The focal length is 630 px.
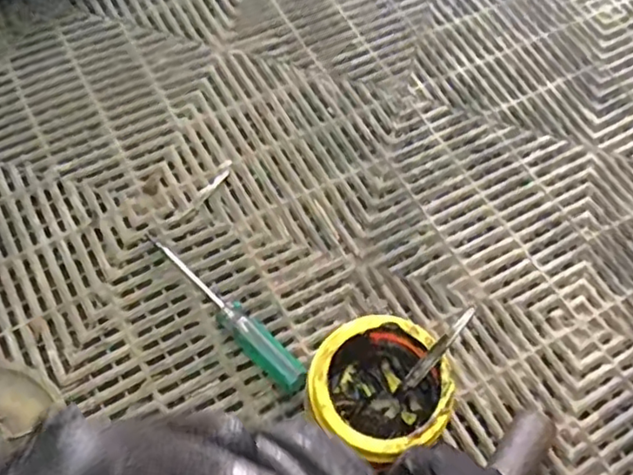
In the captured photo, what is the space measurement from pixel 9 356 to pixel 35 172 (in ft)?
0.55

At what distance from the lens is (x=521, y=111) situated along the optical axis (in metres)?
0.65

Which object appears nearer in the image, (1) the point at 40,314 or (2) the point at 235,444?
(2) the point at 235,444

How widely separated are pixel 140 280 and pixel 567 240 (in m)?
0.39

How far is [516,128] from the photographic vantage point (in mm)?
639

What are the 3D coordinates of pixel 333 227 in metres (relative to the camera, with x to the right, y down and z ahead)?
(0.015, -0.009, 0.574)

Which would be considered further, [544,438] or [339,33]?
[339,33]

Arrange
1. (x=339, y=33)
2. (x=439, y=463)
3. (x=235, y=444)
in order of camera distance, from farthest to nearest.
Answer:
(x=339, y=33) > (x=439, y=463) > (x=235, y=444)

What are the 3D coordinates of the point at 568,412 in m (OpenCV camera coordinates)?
(0.204, 0.142, 0.511)

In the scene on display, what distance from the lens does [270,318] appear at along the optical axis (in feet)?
1.75

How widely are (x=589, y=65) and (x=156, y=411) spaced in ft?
1.84

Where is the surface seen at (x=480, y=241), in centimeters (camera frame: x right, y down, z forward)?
(15.1, 0.4, 58.1)

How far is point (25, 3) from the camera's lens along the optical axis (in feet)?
2.15

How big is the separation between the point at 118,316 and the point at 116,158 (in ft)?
0.50

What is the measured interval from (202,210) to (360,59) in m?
0.24

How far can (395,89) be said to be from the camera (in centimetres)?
64.5

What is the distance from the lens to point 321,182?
593mm

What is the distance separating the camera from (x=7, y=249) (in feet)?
1.76

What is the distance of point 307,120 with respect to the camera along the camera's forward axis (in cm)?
61.9

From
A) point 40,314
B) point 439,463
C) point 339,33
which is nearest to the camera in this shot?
point 439,463

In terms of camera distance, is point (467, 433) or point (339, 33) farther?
point (339, 33)

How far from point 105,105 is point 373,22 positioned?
0.967 feet

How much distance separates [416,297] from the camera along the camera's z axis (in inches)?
21.76
